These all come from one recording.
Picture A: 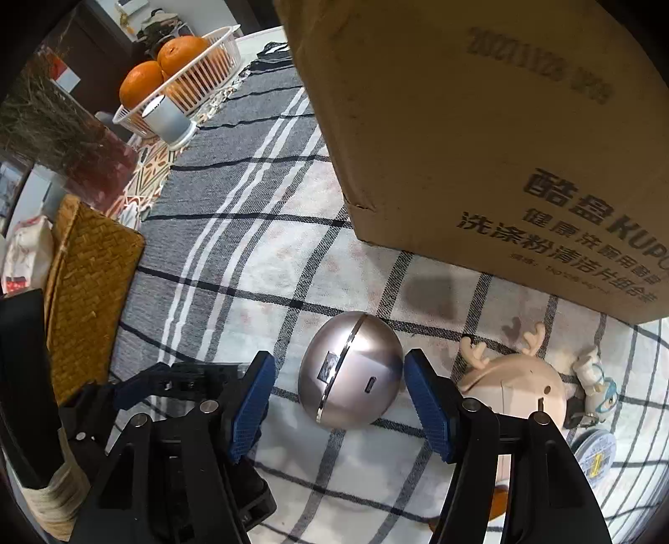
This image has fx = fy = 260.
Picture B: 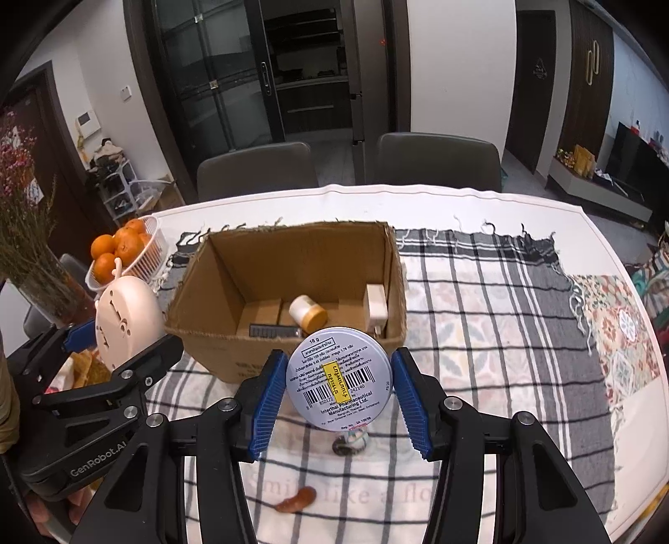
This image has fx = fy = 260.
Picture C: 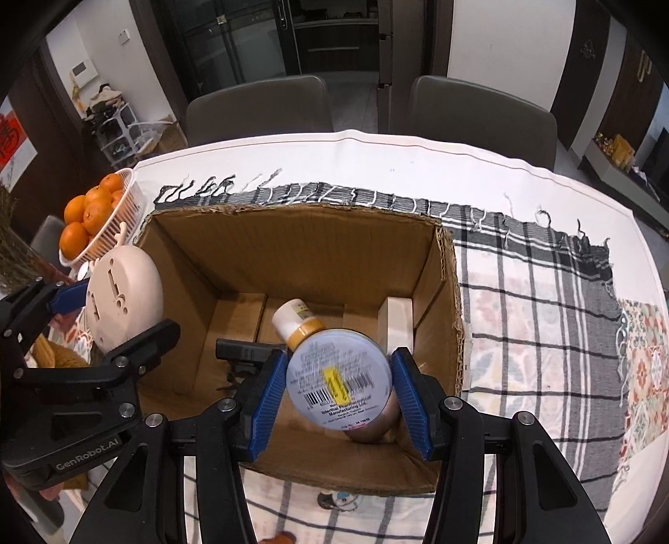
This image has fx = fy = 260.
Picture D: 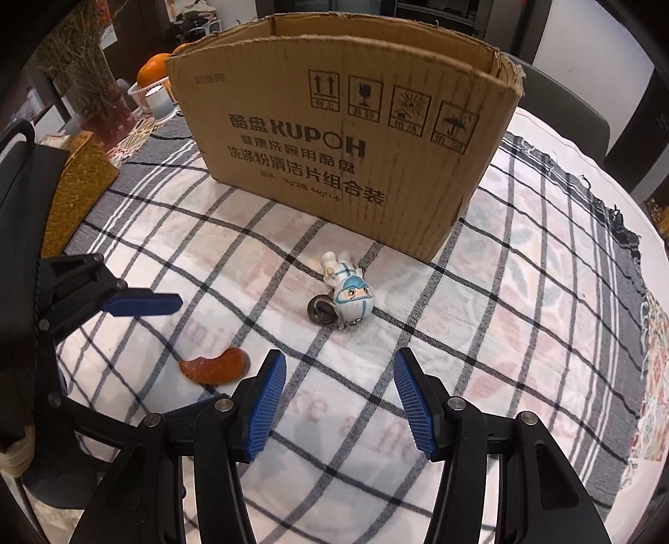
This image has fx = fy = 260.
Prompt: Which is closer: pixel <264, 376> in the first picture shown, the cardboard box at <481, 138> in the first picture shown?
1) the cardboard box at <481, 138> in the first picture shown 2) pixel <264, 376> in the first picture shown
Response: 1)

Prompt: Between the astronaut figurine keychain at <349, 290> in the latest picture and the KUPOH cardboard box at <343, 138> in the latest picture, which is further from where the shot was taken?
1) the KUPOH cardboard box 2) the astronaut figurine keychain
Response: 2)

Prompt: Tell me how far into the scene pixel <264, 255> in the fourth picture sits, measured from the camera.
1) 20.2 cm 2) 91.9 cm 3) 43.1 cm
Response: 1)

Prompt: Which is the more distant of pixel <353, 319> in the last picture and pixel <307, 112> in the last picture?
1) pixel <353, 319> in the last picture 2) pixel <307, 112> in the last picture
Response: 1)

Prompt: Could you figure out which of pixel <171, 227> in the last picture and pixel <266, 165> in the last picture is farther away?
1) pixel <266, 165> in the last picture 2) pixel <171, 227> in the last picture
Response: 2)

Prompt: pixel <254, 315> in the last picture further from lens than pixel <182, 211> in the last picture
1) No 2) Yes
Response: 1)

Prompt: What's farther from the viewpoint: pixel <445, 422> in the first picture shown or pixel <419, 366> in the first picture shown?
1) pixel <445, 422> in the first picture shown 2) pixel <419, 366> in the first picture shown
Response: 2)

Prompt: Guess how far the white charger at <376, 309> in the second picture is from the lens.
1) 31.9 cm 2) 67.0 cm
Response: 1)

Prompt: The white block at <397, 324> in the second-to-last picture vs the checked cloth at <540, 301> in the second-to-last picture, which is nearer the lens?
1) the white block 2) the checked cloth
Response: 1)

